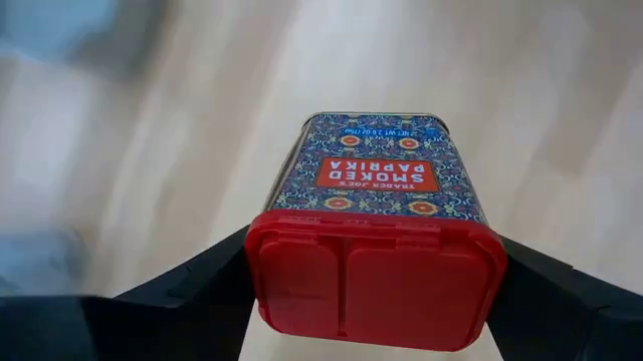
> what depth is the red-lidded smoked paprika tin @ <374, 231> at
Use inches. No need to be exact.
about 3 in
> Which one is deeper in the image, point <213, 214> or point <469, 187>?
point <213, 214>
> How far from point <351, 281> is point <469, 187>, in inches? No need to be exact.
about 2 in
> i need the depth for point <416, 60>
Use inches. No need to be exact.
about 11 in
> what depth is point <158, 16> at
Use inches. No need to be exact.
about 11 in
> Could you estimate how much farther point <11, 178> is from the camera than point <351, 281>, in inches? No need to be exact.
about 8 in
